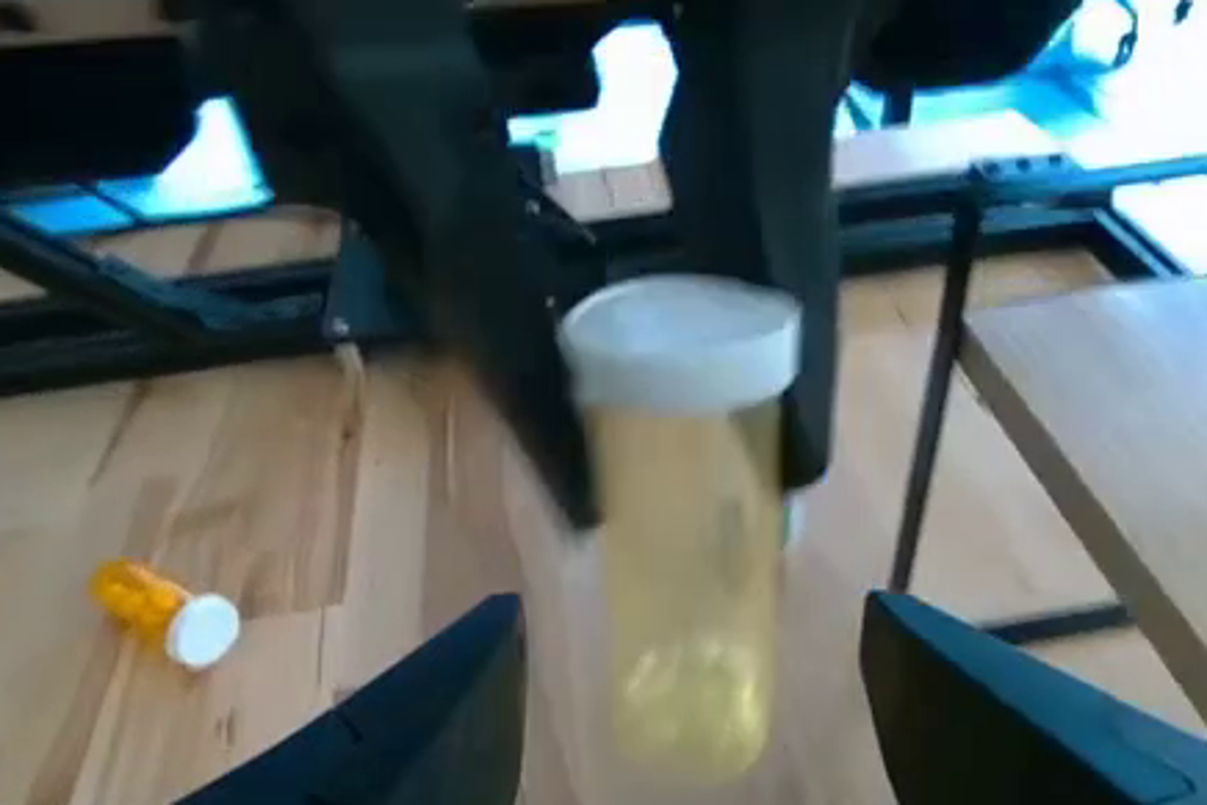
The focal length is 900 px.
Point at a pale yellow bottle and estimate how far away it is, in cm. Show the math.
Position in the image: (685, 515)
Edges: (650, 769), (683, 278)
Apparent size = sqrt((683 - 650)**2 + (769 - 278)**2) = 492 px
Physical size ~ 6.6 cm
Distance = focal length * physical size / apparent size = 900 * 6.6 / 492 = 12.1 cm
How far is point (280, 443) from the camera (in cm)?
43.3
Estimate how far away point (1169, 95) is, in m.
2.596
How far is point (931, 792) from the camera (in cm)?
8.8
